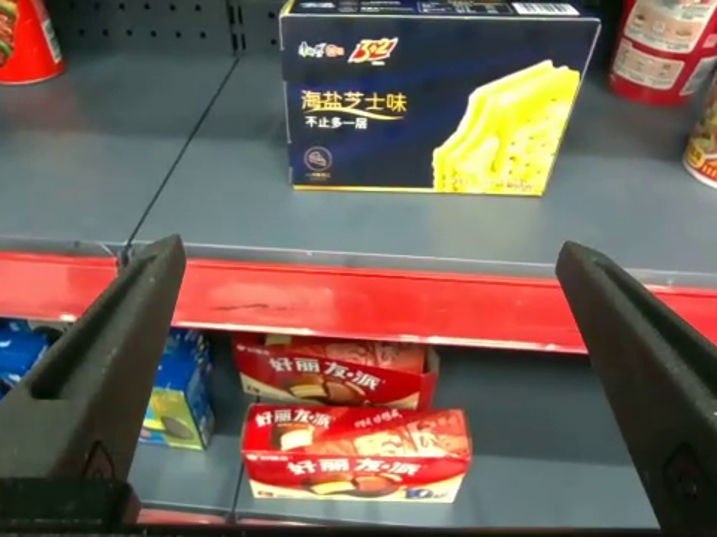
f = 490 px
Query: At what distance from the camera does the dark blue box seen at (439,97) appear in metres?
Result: Approximately 0.283 metres
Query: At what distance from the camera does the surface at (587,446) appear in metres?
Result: Approximately 0.627 metres
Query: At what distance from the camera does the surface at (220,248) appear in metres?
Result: Approximately 0.277 metres
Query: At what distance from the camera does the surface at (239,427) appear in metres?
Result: Approximately 0.630 metres
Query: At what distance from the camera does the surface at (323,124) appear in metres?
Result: Approximately 0.291 metres
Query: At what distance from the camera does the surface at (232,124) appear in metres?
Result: Approximately 0.379 metres
